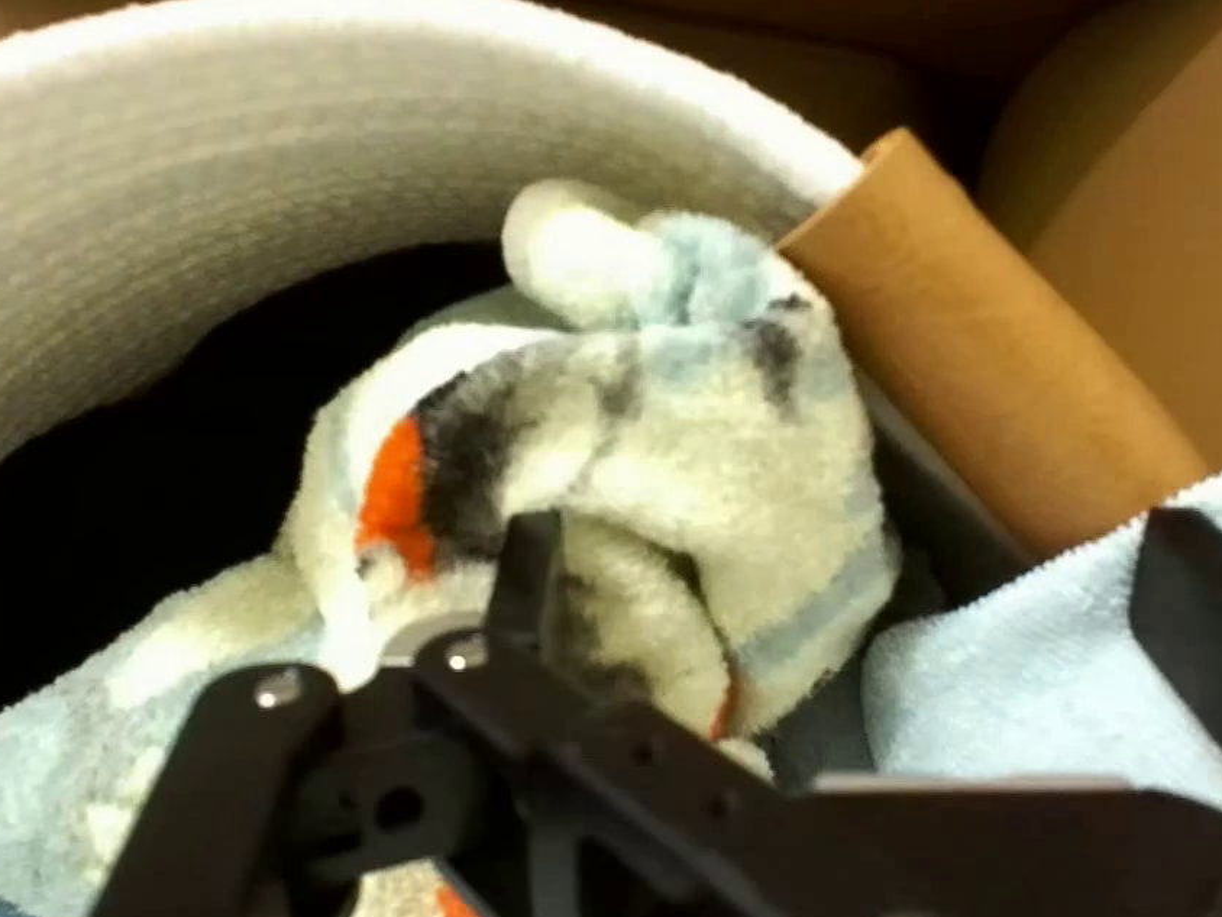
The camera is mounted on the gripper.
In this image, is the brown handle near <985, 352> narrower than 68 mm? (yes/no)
Yes
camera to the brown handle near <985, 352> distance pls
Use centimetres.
It's roughly 15.3 cm from the lens.
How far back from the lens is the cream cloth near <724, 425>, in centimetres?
That's 15.3 cm.
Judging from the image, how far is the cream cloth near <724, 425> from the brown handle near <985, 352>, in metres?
About 0.039 m, straight-line.
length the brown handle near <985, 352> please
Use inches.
2.5 in, roughly.
